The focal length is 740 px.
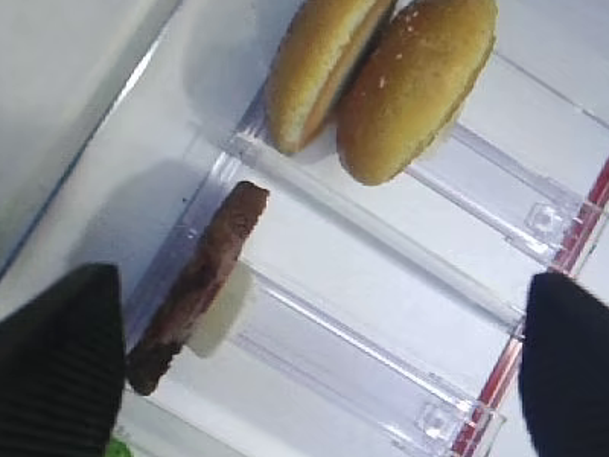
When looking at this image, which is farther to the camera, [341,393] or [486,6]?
[341,393]

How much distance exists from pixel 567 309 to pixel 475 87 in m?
0.277

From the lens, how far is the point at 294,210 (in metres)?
0.356

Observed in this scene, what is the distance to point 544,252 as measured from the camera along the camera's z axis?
372 mm

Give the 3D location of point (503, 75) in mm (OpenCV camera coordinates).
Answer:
(100, -77, 365)

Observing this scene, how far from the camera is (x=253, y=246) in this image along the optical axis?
35.5cm

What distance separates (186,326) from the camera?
0.262 m

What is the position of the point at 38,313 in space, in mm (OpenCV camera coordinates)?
(-35, 11, 101)

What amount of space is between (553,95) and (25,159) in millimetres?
256

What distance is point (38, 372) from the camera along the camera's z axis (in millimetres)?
93

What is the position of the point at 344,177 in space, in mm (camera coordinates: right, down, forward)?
(20, -25, 359)

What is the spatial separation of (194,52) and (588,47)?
0.653ft

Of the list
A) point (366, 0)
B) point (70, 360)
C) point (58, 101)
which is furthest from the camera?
point (58, 101)

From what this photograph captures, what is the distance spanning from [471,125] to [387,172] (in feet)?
0.322

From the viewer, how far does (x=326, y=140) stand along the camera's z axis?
14.01 inches

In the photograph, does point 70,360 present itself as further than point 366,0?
No

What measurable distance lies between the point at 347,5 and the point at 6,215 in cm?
18.2

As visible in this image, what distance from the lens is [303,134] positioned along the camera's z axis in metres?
0.291

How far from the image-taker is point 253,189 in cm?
28.5

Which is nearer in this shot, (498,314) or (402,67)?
(402,67)

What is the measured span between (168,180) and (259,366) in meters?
0.097

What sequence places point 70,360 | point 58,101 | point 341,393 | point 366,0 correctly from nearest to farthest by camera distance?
point 70,360, point 366,0, point 58,101, point 341,393

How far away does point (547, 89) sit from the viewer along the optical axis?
1.209ft
